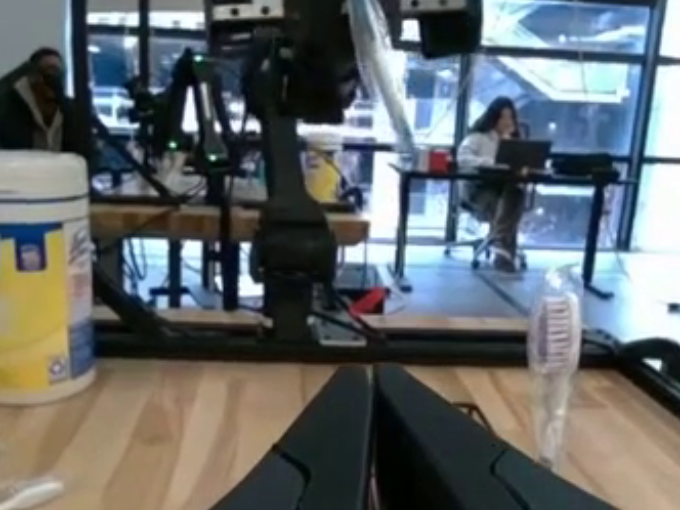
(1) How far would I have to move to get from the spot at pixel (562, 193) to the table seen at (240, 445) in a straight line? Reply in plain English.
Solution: The spot at pixel (562, 193) and the table seen at (240, 445) sit about 14.7 ft from each other.
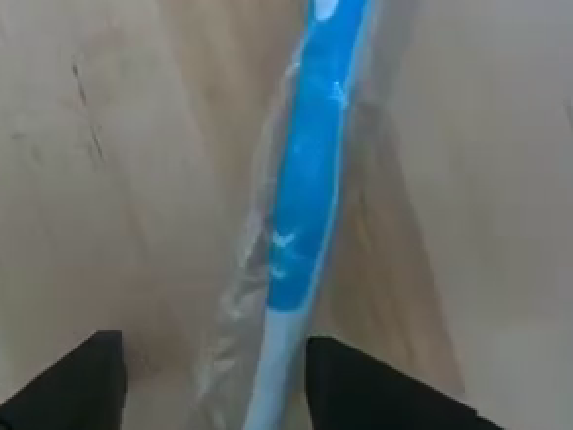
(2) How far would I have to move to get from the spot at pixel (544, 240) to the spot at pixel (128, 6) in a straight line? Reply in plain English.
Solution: The spot at pixel (544, 240) and the spot at pixel (128, 6) sit about 0.3 ft from each other.
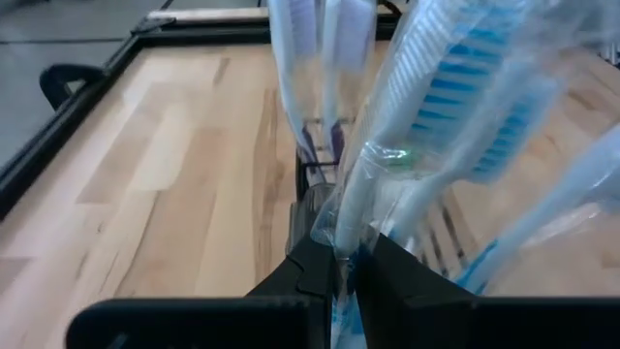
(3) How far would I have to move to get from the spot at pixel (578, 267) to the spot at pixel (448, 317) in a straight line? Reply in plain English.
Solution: The spot at pixel (578, 267) and the spot at pixel (448, 317) sit about 1.0 ft from each other.
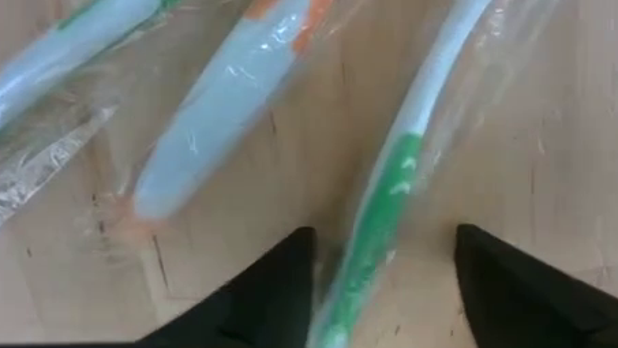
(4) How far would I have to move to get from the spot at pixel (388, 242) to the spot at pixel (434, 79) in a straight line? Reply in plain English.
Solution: The spot at pixel (388, 242) and the spot at pixel (434, 79) sit about 0.1 ft from each other.
